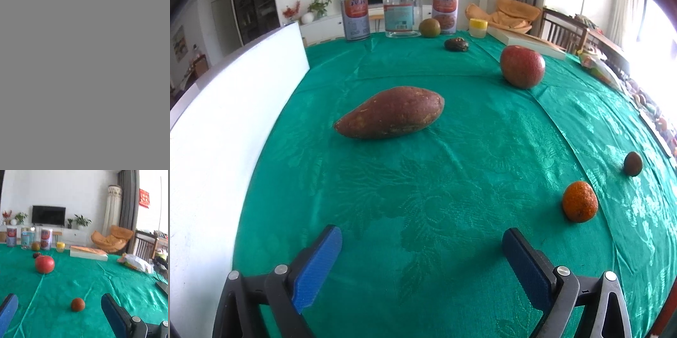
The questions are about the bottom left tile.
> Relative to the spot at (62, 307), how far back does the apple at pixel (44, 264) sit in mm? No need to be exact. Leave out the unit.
116
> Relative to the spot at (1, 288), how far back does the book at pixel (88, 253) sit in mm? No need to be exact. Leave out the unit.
373
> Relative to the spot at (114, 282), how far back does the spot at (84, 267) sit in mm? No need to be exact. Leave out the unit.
78
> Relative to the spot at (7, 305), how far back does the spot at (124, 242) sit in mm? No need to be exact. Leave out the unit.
1964
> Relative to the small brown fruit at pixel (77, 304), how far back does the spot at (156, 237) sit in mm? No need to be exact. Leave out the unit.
1514
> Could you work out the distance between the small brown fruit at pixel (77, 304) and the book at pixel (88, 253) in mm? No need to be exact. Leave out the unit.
403
